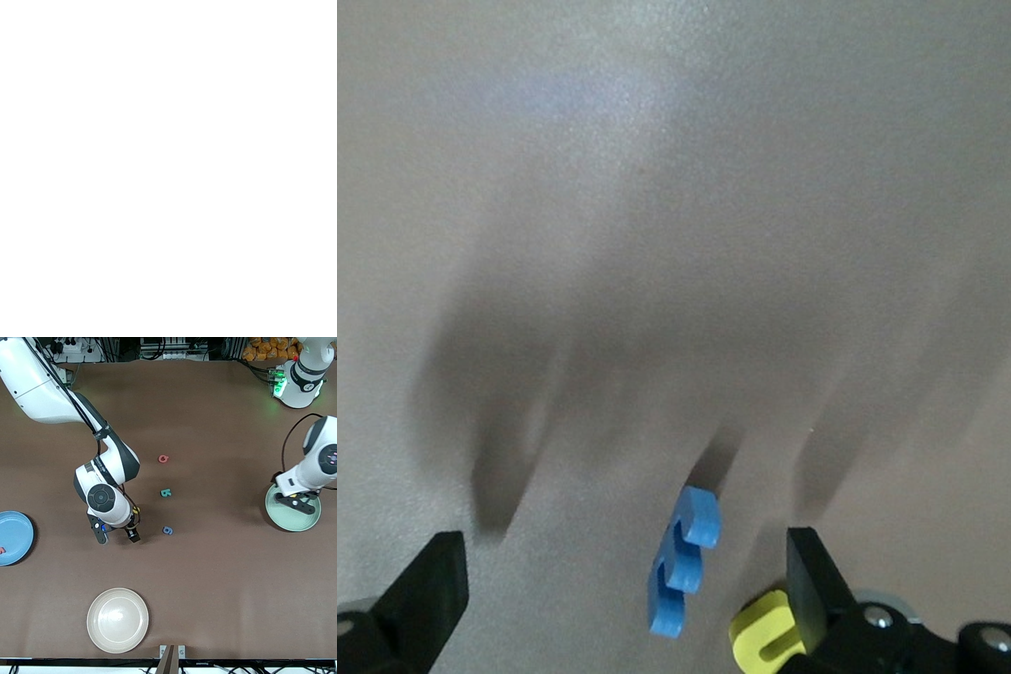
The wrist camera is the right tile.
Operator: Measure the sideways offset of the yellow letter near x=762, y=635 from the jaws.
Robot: Approximately 0.041m to the right.
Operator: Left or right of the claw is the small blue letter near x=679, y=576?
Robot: My answer: right.
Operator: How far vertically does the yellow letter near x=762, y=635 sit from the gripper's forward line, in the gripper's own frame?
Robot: You need 0.029m down.
